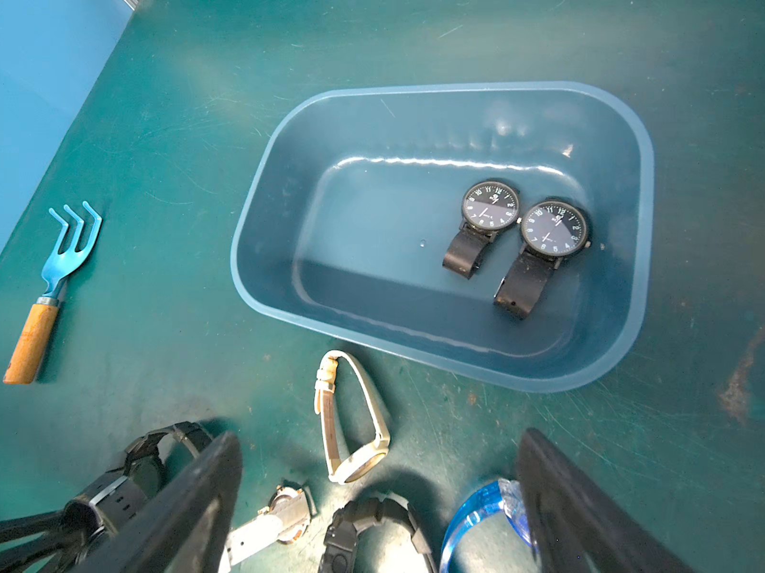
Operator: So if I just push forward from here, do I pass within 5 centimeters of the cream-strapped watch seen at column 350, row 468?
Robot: no
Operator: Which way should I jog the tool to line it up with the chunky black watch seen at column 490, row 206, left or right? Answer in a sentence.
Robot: To line up with the chunky black watch seen at column 490, row 206, the gripper must shift right.
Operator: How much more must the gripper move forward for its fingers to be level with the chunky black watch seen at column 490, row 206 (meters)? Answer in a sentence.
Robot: The forward offset of the chunky black watch seen at column 490, row 206 from the gripper's fingertips along the gripper's axis is 0.169 meters.
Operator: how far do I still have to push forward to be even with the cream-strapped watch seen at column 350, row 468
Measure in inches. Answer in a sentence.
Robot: In the pointing direction, the distance still to close between the jaws and the cream-strapped watch seen at column 350, row 468 is 2.5 inches.
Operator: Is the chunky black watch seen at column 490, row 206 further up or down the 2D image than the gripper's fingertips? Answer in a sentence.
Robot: The chunky black watch seen at column 490, row 206 is further up in the 2D image.
